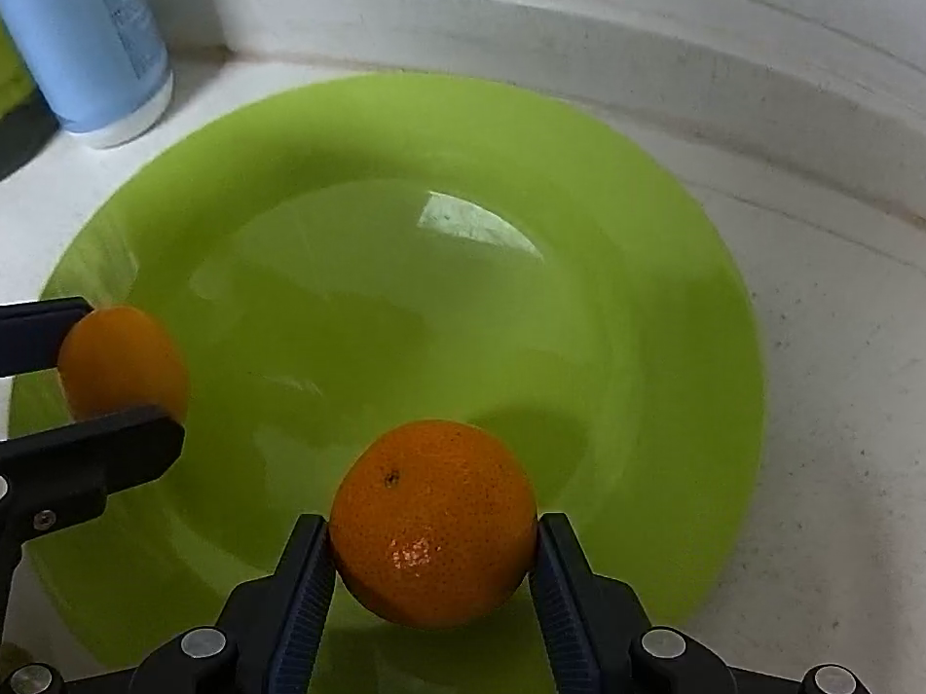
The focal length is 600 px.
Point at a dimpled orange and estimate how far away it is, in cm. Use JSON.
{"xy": [433, 522], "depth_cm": 10.3}
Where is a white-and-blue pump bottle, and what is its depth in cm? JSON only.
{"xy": [68, 1], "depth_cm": 16.6}
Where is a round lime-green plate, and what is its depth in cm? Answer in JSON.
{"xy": [326, 186], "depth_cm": 20.1}
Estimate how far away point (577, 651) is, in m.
0.078
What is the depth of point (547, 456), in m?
0.152
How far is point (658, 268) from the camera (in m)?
0.166
